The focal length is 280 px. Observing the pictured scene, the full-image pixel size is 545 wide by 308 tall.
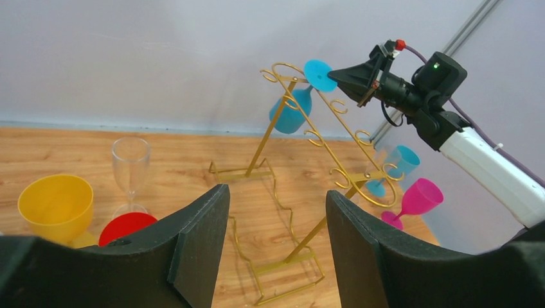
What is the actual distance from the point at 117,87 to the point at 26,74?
16.2 cm

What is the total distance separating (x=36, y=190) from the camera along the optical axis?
384 millimetres

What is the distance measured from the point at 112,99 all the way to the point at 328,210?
27.20 inches

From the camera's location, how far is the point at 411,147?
3.322ft

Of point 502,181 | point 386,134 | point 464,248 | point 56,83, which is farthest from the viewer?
point 386,134

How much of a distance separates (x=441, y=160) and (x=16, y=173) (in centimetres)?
112.2

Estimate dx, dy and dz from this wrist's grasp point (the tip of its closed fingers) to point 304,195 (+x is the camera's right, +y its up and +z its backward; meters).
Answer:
(0.078, -0.090, -0.633)

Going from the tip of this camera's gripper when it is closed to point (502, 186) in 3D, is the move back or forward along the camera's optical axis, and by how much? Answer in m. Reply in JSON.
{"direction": "forward", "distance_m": 0.290}

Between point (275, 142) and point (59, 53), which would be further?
point (275, 142)

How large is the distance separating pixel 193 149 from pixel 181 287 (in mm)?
700

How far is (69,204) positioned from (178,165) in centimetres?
28.2

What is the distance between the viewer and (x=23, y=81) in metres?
0.568

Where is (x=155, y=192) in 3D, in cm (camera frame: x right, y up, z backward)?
(-27.4, -7.9, -62.3)

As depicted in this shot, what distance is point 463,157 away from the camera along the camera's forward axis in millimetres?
478

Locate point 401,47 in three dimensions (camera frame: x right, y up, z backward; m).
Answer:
(0.263, 0.233, -0.584)

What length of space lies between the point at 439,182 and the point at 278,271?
64.9 cm

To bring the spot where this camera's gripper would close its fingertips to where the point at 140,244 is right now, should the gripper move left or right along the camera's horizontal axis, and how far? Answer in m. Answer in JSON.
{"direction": "left", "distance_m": 0.034}

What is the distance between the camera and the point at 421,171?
0.979 m

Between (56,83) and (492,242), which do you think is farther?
(492,242)

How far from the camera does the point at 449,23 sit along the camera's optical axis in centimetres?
81.0

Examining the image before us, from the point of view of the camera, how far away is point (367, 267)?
78mm

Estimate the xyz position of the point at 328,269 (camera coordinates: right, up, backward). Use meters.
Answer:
(0.119, -0.264, -0.651)

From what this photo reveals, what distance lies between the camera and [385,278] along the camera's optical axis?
0.213 ft

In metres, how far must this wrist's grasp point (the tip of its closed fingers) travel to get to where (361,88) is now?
0.441

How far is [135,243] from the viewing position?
7.0 centimetres

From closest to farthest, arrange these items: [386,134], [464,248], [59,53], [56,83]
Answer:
[59,53]
[56,83]
[464,248]
[386,134]

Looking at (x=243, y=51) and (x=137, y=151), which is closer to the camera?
(x=137, y=151)
